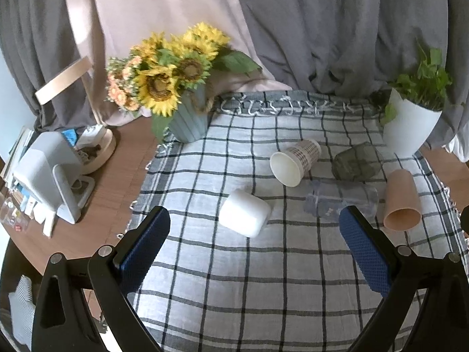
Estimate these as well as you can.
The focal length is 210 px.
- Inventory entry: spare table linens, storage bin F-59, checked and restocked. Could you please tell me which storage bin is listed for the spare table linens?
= The spare table linens are listed in storage bin F-59.
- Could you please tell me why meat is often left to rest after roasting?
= Resting lets the juices settle back through the meat, so less is lost when it is carved.
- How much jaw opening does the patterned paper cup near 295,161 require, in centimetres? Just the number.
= 6.5
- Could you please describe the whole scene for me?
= A table is covered with a checked cloth, and several cups lie scattered across it. Yellow and orange flowers stand in a vase at the back, with a leafy green plant in a white pot to the right. Grey and pale pink curtains hang behind the table, and a gripper reaches in from the bottom.
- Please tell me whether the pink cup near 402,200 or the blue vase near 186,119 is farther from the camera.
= blue vase
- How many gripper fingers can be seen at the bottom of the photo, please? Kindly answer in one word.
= Two
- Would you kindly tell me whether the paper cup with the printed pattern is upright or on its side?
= The patterned paper cup is lying on its side.
